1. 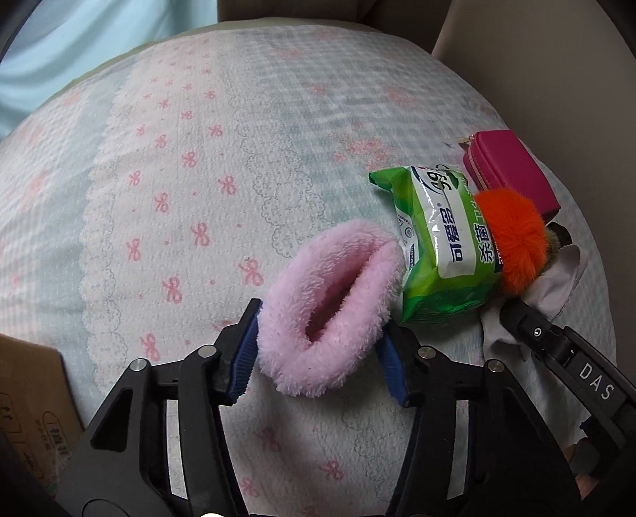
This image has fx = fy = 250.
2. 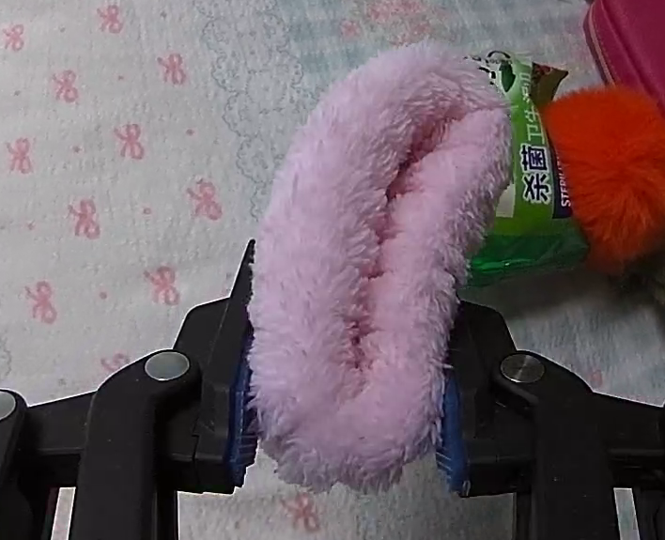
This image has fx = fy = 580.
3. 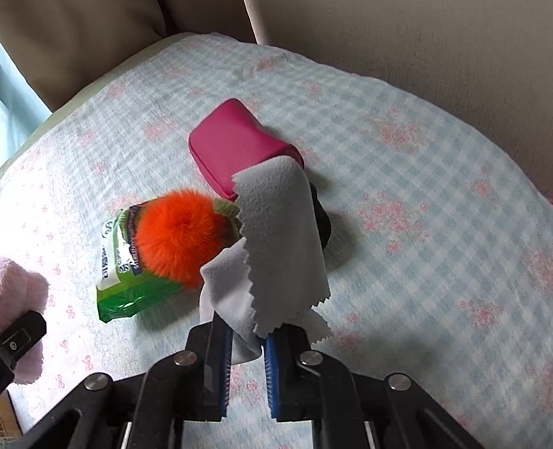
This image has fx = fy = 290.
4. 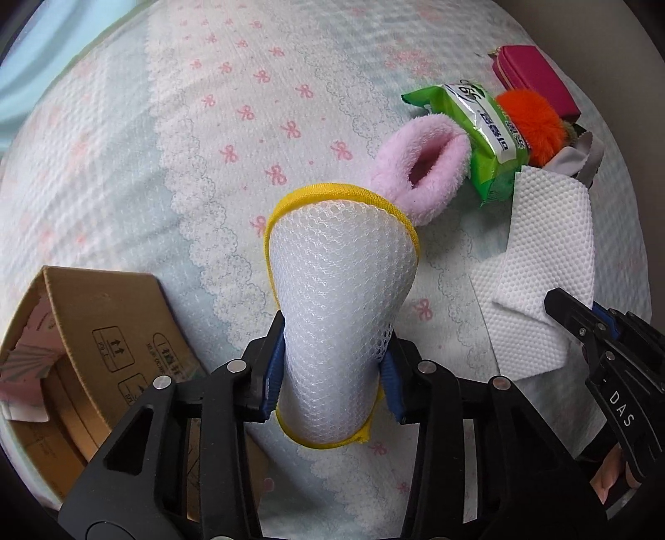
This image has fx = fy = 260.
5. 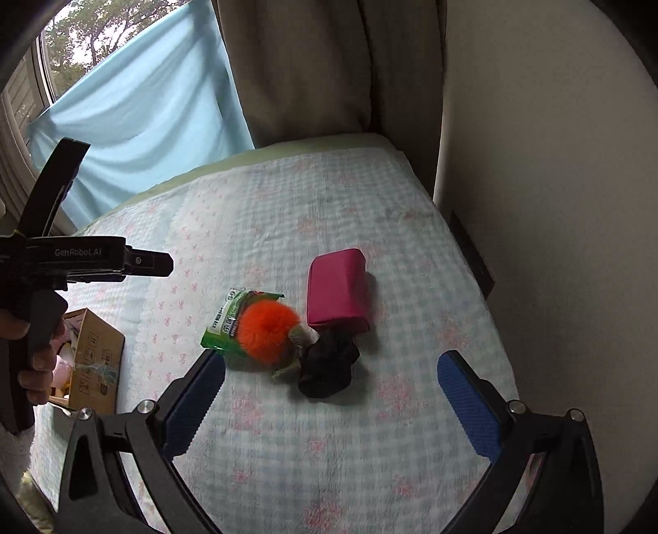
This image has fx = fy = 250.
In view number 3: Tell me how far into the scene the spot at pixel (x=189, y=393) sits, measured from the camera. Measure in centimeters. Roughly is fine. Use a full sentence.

The depth of the spot at pixel (x=189, y=393) is 6 cm.

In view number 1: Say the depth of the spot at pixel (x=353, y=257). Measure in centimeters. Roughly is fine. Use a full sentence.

Judging by eye, the spot at pixel (x=353, y=257) is 10 cm from the camera.

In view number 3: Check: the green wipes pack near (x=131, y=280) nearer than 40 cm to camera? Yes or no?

Yes.

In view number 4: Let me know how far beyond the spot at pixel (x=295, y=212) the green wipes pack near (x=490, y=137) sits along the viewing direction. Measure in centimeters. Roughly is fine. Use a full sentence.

The range offset of the green wipes pack near (x=490, y=137) beyond the spot at pixel (x=295, y=212) is 4 cm.

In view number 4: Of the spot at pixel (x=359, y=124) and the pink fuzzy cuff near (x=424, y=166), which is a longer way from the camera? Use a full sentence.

Of the pair the spot at pixel (x=359, y=124) and the pink fuzzy cuff near (x=424, y=166), the one farther out is the spot at pixel (x=359, y=124).

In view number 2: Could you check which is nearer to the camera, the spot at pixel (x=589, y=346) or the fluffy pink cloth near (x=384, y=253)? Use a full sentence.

Checking the spot at pixel (x=589, y=346) against the fluffy pink cloth near (x=384, y=253), the one with less depth is the fluffy pink cloth near (x=384, y=253).

